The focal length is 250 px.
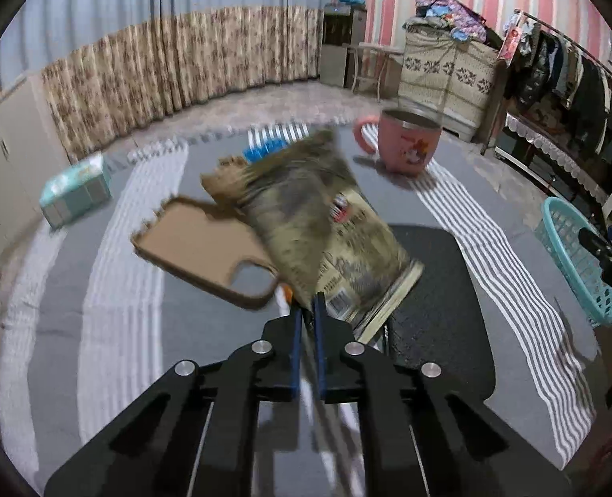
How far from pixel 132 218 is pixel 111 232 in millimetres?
31

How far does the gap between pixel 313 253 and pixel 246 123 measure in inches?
67.44

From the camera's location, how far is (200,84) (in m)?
1.748

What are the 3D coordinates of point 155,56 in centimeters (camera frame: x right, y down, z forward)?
(-122.2, -152.4, 123.3)

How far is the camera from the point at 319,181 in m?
0.128

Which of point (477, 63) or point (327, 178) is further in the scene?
point (477, 63)

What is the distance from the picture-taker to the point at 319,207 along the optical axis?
0.402 feet

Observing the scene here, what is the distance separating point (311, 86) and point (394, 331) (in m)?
2.794

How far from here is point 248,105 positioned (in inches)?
71.59

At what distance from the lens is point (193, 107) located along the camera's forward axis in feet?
6.118

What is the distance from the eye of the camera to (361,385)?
2.53 inches

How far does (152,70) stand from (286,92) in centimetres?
131.6

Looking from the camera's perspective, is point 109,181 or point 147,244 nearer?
point 147,244

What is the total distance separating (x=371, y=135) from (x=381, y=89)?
7.680 ft

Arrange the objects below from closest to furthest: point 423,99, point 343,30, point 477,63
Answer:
point 477,63 < point 423,99 < point 343,30

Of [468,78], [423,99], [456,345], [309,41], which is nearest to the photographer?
[456,345]

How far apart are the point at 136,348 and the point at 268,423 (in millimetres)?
107

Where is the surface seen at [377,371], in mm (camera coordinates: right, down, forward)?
(21, 37, 65)

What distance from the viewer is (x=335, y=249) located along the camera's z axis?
0.140m

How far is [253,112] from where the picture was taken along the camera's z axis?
1.679 m

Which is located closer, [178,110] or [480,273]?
[480,273]

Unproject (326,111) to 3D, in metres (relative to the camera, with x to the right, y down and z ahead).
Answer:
(0.158, -1.064, 1.709)

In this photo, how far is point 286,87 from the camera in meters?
2.236
